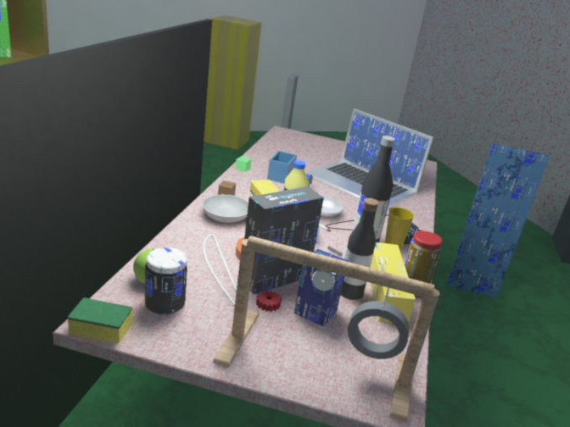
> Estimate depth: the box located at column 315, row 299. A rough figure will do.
Roughly 108 centimetres.
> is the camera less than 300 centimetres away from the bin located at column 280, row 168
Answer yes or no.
Yes.
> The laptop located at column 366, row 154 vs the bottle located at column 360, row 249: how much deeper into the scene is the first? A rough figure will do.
Roughly 72 centimetres.
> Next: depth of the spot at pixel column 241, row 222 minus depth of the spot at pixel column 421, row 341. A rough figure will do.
Roughly 54 centimetres.
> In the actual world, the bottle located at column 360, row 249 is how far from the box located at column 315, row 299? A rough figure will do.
Roughly 15 centimetres.
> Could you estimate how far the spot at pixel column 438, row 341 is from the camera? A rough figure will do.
Roughly 232 centimetres.
